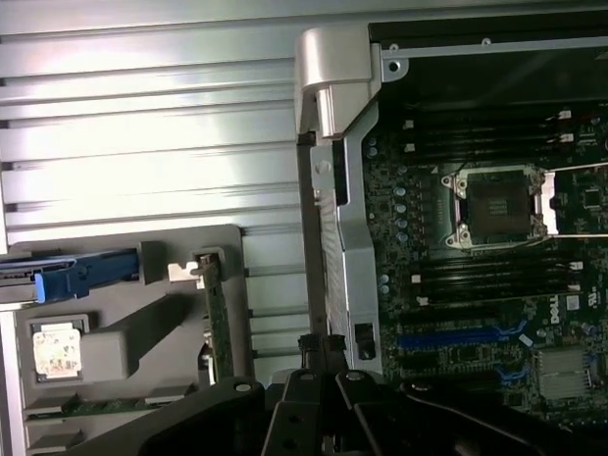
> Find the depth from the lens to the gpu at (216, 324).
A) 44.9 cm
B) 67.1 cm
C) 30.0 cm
C
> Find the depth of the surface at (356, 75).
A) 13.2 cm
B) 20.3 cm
B
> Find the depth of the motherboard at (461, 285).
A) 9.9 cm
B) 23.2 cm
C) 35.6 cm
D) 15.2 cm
C
